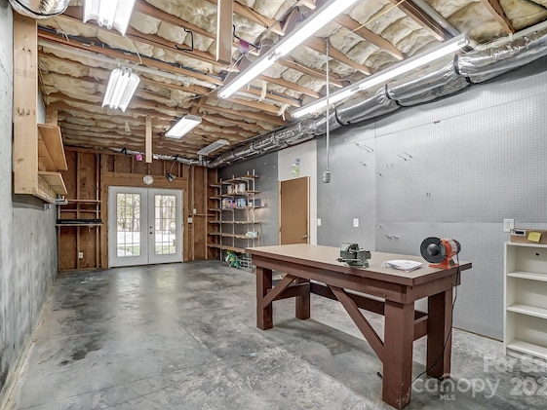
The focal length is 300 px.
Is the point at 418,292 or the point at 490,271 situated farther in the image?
the point at 490,271

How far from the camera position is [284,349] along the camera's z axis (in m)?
2.92

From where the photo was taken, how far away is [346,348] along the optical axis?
116 inches

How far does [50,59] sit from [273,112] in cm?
286

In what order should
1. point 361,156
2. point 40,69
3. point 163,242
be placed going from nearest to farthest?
point 40,69, point 361,156, point 163,242

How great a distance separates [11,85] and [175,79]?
5.15 feet

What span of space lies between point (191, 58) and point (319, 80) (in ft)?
5.17

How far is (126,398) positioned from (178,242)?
6470 millimetres

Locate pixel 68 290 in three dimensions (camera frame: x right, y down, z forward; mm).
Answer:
(-3527, 1478, 5179)

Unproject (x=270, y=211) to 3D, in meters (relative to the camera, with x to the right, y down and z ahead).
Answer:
(-0.06, 0.15, 6.70)

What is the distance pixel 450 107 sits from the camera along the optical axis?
3426 millimetres

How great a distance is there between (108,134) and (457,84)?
19.8ft

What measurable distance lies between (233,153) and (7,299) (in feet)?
17.6

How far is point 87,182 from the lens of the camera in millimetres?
7381

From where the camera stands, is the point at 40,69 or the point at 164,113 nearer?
the point at 40,69

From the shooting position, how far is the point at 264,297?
3402 mm

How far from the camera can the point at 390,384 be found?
208cm

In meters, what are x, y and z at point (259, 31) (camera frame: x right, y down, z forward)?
(-0.12, -1.59, 2.75)

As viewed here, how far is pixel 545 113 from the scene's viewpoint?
9.10 ft

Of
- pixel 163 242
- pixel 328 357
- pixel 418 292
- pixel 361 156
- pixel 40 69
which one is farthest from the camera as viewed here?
pixel 163 242

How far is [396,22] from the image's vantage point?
2.73 metres

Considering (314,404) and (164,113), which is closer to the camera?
(314,404)

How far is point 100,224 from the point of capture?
23.6ft
